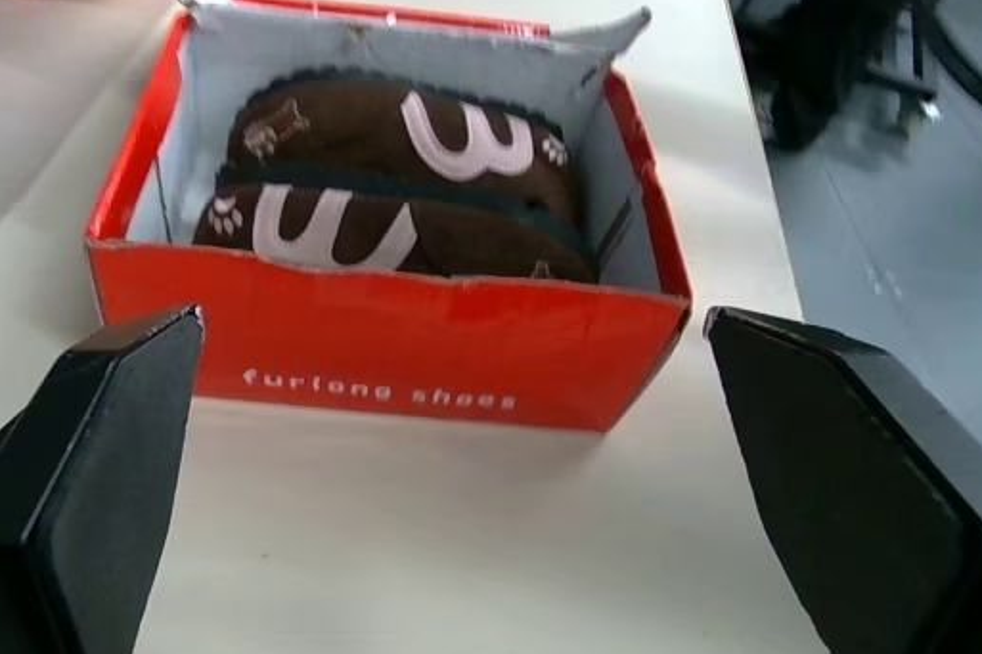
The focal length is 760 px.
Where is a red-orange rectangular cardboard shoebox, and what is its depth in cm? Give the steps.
Location: (546, 352)
Endpoints: (99, 198), (673, 224)
Apparent size = sqrt((673 - 99)^2 + (224 - 198)^2) = 575 px
Real size ≈ 20.5 cm
Depth = focal length * real size / apparent size = 760 * 20.5 / 575 = 27.1 cm
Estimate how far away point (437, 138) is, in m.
0.330
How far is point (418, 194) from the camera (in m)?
0.289
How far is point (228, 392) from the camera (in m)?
0.287
